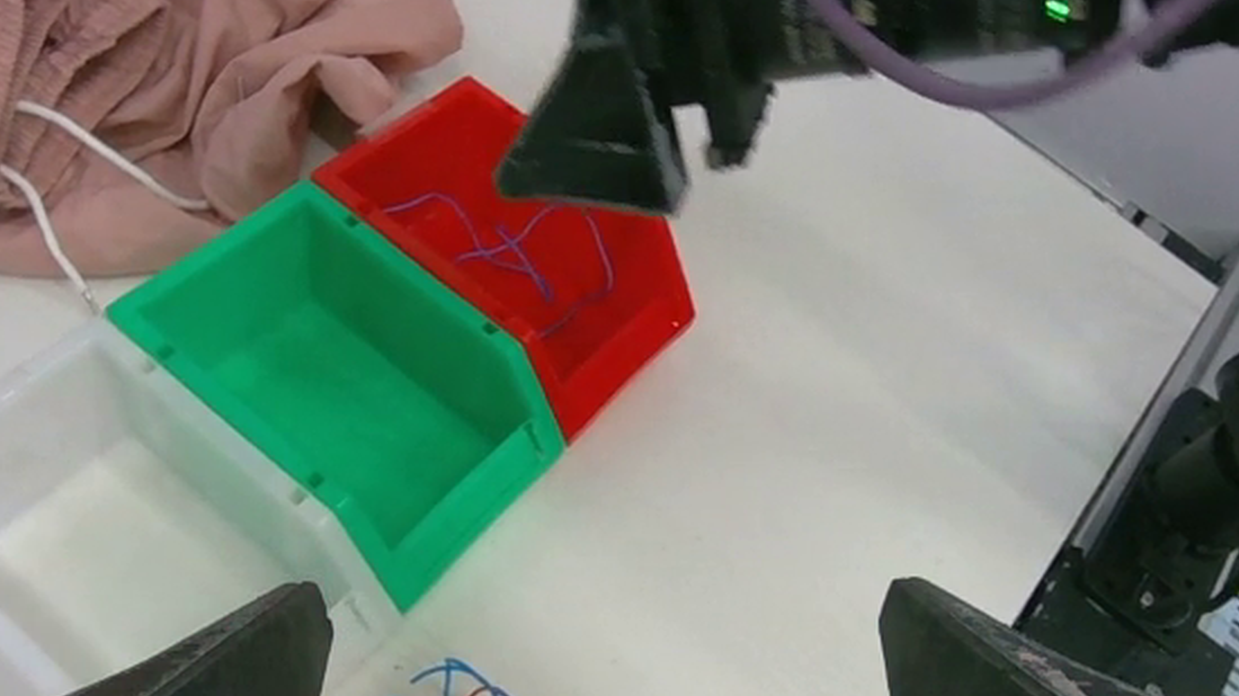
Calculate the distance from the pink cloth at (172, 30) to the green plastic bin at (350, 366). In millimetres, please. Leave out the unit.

219

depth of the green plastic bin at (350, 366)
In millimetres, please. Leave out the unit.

520

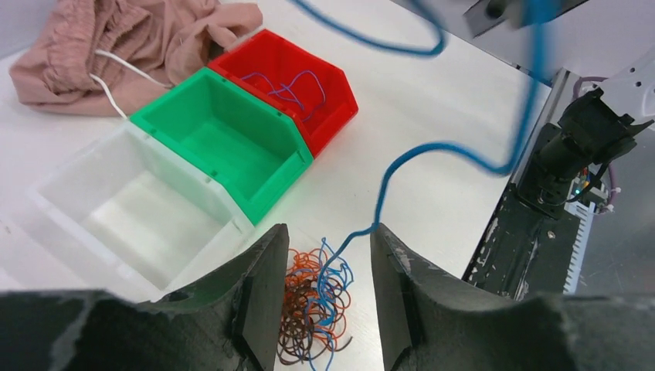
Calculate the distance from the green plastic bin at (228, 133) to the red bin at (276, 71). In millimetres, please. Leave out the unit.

130

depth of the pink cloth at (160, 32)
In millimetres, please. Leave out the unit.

500

